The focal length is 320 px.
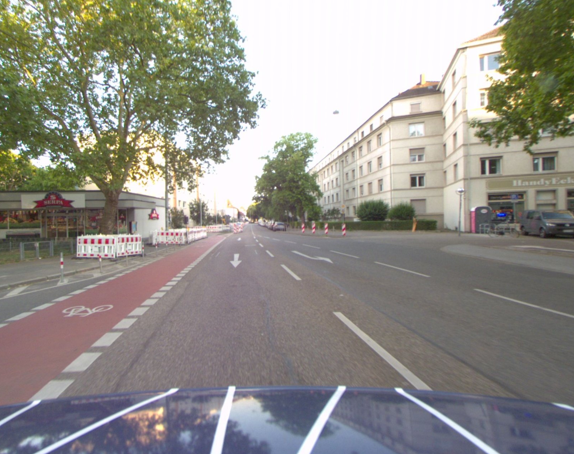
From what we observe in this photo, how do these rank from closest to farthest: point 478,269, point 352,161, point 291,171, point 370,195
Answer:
1. point 478,269
2. point 370,195
3. point 291,171
4. point 352,161

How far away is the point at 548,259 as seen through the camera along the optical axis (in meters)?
14.1

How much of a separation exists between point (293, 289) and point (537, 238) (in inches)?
948

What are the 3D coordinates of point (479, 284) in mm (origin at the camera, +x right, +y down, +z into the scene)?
(4575, 1416, 8951)

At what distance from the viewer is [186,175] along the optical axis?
99.7 feet

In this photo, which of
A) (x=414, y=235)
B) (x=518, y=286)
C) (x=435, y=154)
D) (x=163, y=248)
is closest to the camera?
(x=518, y=286)

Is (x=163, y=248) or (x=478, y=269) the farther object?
(x=163, y=248)

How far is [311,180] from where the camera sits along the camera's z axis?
54.1m

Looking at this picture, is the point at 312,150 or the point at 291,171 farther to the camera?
the point at 312,150

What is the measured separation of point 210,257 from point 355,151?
149 feet

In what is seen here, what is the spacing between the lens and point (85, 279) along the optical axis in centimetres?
993

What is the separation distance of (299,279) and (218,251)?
1070 cm

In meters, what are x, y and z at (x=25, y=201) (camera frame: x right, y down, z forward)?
(-18.37, -1.76, 20.00)

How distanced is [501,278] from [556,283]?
108 cm

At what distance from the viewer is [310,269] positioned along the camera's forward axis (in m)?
11.1

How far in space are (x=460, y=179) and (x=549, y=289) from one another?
27446 millimetres

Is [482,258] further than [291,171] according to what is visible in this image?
No

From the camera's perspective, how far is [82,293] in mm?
7617

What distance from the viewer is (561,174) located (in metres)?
30.4

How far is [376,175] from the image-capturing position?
47.2m

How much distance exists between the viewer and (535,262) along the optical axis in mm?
13285

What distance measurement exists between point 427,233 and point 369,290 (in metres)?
25.2

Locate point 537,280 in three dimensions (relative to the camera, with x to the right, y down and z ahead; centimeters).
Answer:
(643, 140, 990)
